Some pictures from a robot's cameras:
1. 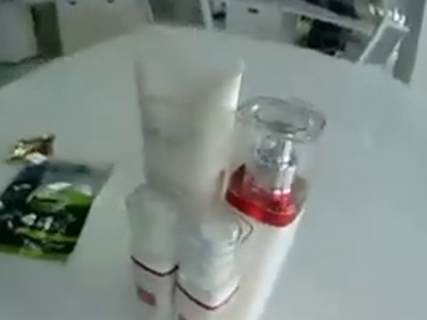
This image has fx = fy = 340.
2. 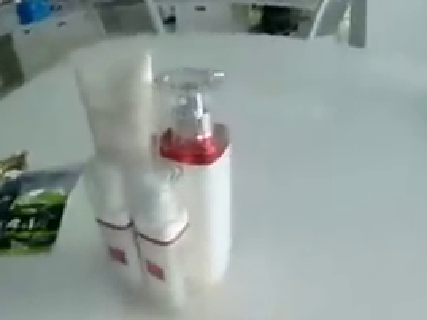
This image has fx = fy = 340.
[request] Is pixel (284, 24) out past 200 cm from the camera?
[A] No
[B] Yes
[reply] [B]
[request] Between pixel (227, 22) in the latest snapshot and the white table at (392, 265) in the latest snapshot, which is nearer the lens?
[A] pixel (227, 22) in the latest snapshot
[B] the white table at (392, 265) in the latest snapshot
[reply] [B]
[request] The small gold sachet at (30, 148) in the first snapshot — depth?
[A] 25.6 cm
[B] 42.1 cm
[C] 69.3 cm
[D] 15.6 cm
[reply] [B]
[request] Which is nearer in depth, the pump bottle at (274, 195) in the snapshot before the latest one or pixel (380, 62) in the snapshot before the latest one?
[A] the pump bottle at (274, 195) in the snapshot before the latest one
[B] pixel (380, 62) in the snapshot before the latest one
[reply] [A]
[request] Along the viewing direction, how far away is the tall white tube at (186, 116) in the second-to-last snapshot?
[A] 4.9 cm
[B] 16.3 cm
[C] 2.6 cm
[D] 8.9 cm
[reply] [B]
